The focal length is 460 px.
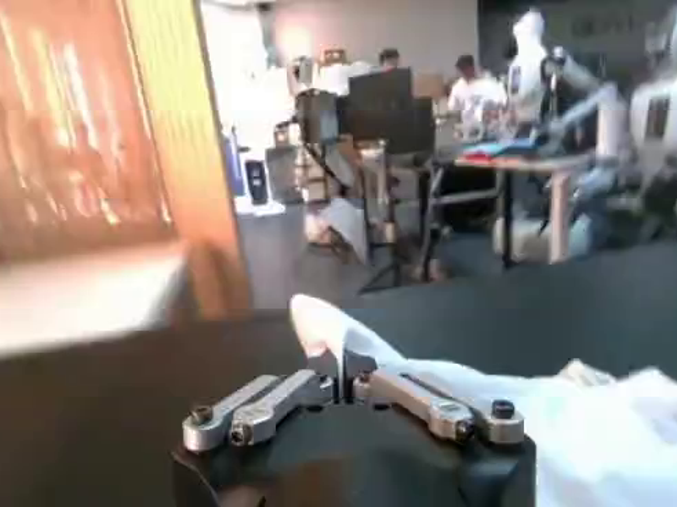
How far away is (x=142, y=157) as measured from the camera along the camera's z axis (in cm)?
122.0

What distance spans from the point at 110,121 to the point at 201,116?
14.39 inches

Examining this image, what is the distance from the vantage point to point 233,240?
105.9 cm

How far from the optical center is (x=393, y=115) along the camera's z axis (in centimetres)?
238.4

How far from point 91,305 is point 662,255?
2.750 ft

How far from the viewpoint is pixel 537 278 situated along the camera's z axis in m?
0.65

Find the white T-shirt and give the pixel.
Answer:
(610,429)

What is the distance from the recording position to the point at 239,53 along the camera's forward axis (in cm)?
494.2

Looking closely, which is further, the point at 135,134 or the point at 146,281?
the point at 135,134

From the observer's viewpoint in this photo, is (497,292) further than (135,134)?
No

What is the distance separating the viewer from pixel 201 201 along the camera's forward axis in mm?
1082

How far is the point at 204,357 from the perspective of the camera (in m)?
0.47

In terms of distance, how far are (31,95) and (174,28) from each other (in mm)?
482

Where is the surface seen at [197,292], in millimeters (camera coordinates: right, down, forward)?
(-370, 103, 1180)

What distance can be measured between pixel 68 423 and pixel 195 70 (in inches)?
32.50

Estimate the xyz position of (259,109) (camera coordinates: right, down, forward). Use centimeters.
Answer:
(-87.8, -160.3, 502.2)

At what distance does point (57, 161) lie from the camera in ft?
3.95

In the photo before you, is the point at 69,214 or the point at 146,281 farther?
the point at 69,214
